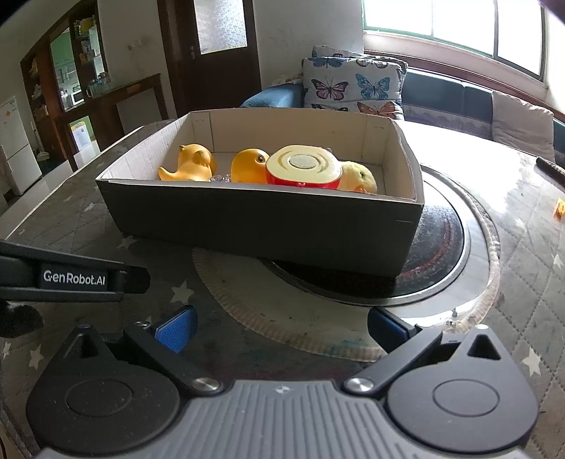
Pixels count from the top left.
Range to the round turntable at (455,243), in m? ~0.21 m
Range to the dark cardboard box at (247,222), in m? ~0.18 m
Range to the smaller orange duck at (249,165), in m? ~0.20 m
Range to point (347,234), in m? ~0.17 m
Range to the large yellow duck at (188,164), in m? ~0.24 m
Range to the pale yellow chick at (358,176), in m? ~0.21 m
